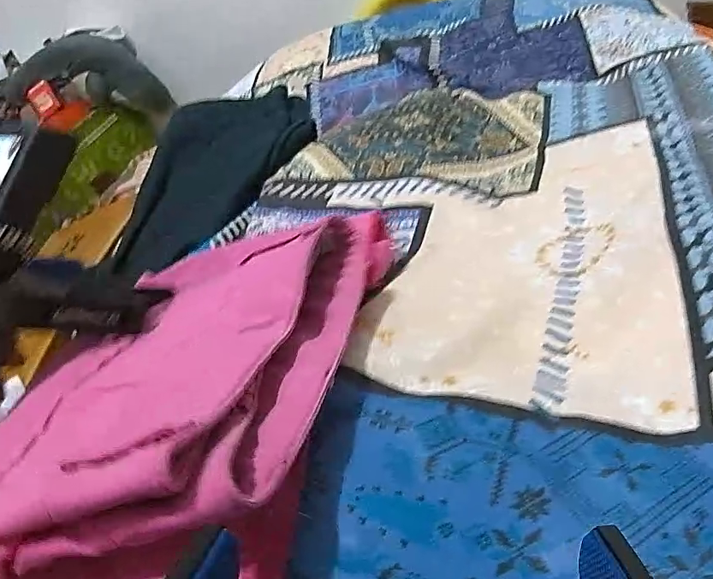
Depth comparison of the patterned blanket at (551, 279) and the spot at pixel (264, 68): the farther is the spot at pixel (264, 68).
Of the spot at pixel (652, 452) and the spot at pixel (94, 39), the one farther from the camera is the spot at pixel (94, 39).
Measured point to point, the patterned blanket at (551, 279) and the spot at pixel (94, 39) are one thousand seven hundred sixty-eight millimetres apart.
